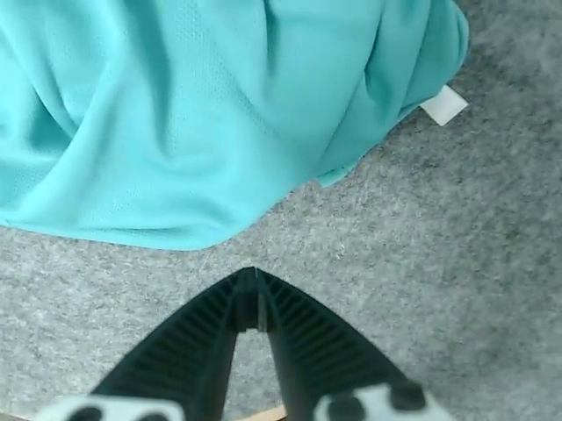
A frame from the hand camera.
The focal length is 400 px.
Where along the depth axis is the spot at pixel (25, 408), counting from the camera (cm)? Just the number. 23.4
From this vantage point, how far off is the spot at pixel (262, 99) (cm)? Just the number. 13.1
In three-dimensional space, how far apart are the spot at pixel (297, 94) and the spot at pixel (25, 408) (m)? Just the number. 0.243
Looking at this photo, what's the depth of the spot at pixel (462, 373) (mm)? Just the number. 234
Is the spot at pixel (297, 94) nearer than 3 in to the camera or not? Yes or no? No.
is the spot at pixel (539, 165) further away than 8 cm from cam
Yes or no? Yes.
